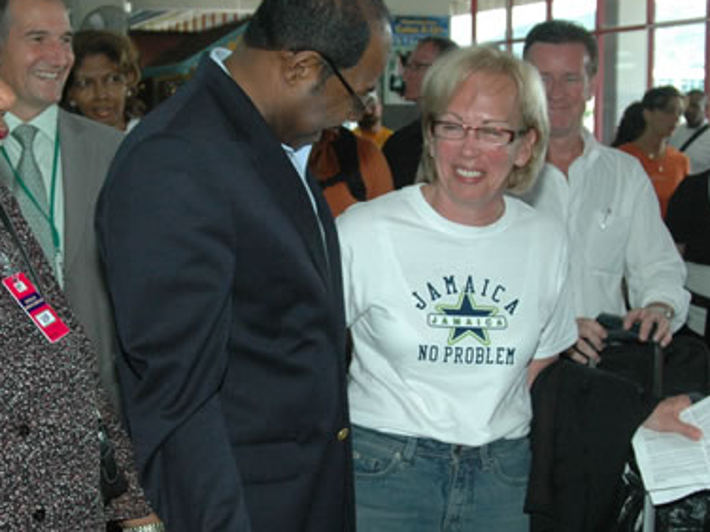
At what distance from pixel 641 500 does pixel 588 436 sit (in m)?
0.25

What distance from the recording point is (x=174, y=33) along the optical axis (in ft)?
28.7

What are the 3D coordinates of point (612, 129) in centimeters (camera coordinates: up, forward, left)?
(181, 1343, -341)

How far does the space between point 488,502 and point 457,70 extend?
895 mm

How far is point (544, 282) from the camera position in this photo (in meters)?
2.08

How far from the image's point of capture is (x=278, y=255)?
1574 mm

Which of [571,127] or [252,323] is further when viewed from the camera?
[571,127]

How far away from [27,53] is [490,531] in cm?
159

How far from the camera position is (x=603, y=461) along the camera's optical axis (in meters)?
2.19

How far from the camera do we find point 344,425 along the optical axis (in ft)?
5.73

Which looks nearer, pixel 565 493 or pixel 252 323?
pixel 252 323

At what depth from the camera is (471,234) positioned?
2059 millimetres

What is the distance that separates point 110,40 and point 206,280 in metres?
2.20

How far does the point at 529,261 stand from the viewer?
6.80 ft

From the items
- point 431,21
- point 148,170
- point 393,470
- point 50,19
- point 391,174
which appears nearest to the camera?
point 148,170

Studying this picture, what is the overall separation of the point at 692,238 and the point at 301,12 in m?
3.06

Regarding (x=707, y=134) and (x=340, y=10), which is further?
(x=707, y=134)

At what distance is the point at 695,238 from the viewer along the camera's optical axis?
4291mm

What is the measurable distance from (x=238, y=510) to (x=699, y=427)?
1.18 meters

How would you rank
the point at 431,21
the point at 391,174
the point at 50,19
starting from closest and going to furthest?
the point at 50,19, the point at 391,174, the point at 431,21

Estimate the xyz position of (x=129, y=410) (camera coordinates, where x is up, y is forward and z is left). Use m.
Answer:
(-0.23, 1.56, 0.36)

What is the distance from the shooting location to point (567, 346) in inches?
86.1

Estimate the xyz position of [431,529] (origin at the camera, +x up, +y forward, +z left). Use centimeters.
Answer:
(-52, 198, -15)
